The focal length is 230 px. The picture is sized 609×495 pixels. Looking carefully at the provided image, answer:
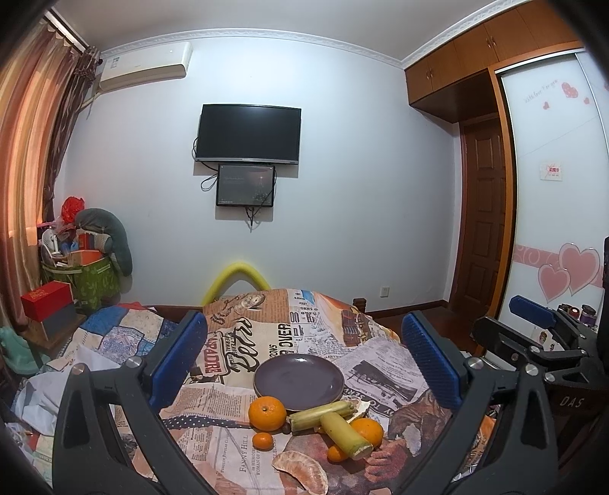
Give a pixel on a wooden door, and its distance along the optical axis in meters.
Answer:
[482, 213], 1.759 meters

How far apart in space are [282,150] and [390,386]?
4.981ft

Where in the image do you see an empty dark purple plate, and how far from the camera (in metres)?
(299, 377), 0.469 metres

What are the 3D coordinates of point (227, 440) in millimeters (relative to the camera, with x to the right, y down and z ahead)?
(-126, 315, 265)

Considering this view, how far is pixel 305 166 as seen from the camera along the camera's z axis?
167.2 centimetres

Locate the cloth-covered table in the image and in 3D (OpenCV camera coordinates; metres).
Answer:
(244, 335), at (-0.180, 0.266, 0.641)

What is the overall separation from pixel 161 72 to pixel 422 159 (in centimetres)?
241.2

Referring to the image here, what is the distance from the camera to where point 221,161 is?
146.9cm

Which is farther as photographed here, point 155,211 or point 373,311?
point 373,311

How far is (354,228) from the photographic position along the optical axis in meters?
1.85

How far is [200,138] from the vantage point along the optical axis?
4.527 ft

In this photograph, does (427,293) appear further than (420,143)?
Yes

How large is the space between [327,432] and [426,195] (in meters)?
2.19

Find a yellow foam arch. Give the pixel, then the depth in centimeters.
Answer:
(239, 268), 162.8 centimeters

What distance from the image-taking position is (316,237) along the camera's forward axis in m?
1.78

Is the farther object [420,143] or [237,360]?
[420,143]

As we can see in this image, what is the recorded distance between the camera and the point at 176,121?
4.506 feet

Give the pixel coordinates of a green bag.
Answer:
[95, 282]

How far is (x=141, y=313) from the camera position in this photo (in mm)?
890

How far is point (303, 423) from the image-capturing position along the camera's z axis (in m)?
0.31

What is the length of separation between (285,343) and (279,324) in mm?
101

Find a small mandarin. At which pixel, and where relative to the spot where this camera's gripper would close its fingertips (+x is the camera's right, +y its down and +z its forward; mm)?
(263, 441), offset (-64, 265, 131)

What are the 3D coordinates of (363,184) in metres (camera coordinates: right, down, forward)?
(0.467, -0.490, 1.808)
